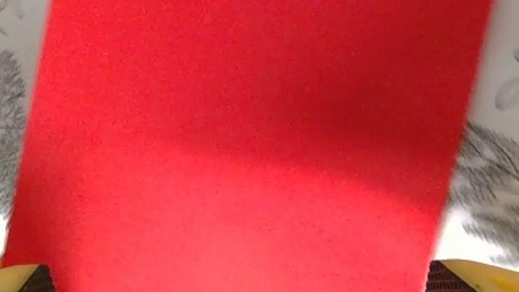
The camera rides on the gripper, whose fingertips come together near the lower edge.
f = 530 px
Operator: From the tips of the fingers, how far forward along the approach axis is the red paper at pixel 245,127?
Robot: I'd say 34 millimeters.
